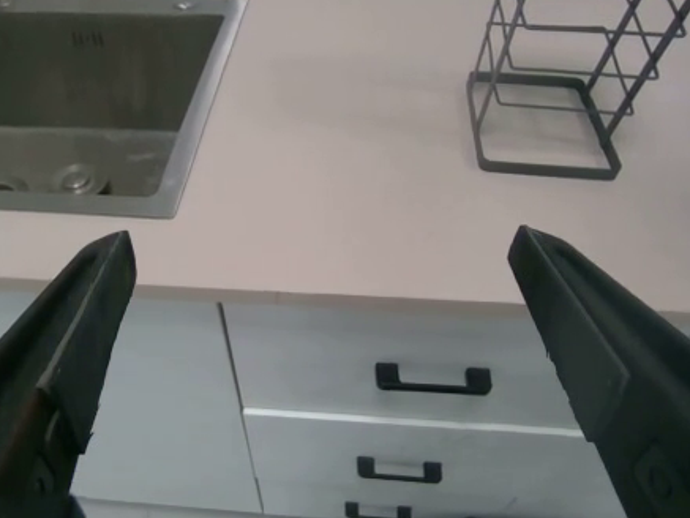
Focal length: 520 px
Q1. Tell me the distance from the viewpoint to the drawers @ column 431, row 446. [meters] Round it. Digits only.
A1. 0.61

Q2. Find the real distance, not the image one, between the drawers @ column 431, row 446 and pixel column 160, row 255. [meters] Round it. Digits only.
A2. 0.41

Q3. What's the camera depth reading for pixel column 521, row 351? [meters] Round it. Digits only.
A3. 0.44

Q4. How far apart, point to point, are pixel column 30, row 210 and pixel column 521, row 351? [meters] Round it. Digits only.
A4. 0.41

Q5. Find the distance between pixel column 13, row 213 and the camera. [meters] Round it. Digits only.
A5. 0.37

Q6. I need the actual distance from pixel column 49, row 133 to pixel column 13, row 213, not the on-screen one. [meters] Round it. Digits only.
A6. 0.43

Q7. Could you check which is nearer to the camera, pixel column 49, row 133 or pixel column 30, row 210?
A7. pixel column 30, row 210

